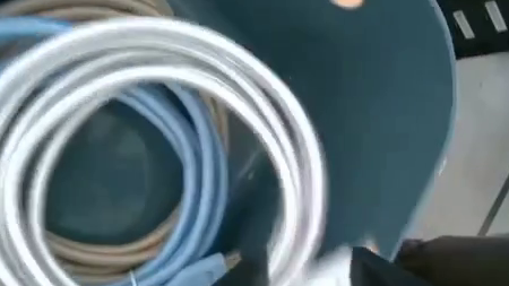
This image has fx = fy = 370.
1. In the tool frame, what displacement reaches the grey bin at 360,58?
right 34 millimeters, up 58 millimeters, forward 108 millimeters
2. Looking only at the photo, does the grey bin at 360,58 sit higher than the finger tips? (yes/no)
yes
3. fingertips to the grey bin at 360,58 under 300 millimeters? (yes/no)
yes
